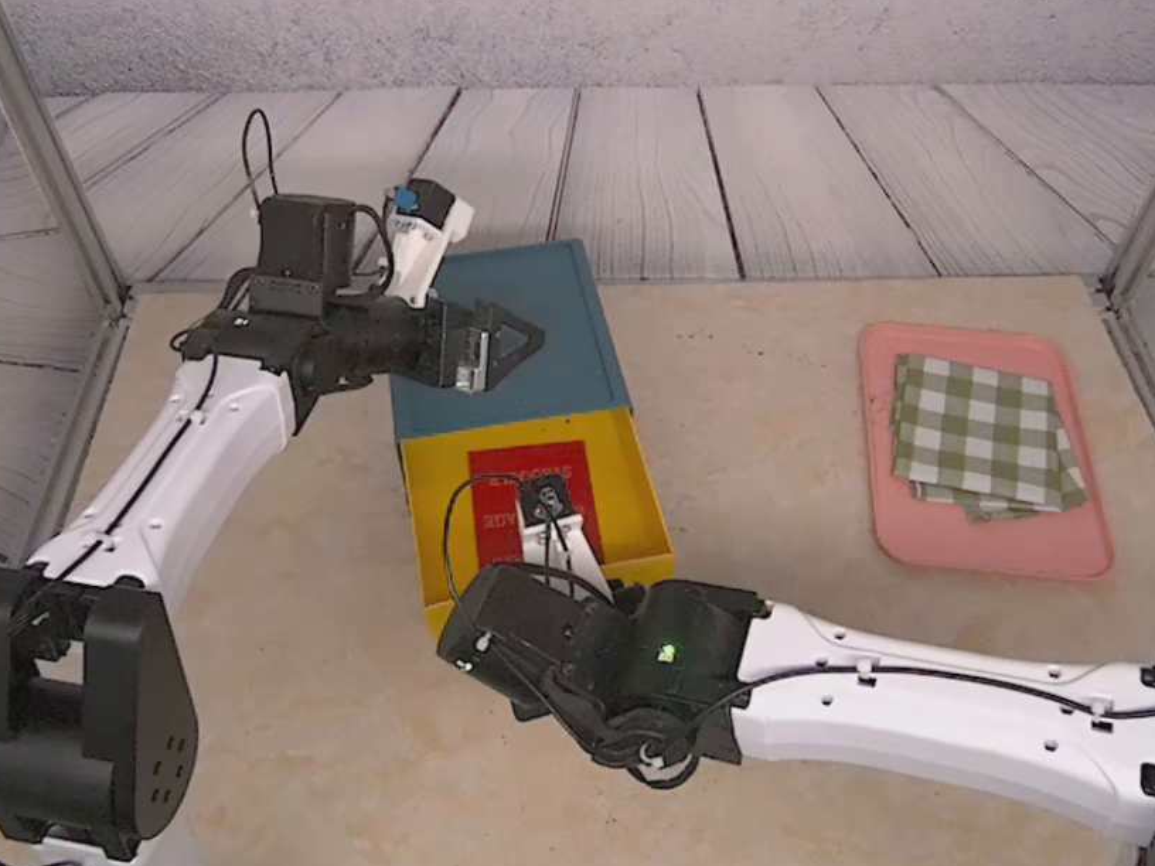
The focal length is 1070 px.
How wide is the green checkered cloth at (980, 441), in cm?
18.3
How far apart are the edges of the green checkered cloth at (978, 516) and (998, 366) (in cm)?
17.8
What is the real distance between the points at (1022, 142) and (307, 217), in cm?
80.2
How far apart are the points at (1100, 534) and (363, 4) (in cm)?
86.2
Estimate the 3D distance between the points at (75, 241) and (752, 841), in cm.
92.5
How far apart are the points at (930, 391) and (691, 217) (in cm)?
32.1
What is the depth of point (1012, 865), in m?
0.83
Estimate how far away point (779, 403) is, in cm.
113.4
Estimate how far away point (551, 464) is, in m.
0.88
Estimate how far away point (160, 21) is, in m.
1.02
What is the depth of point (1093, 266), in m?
1.26
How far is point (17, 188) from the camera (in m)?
1.11
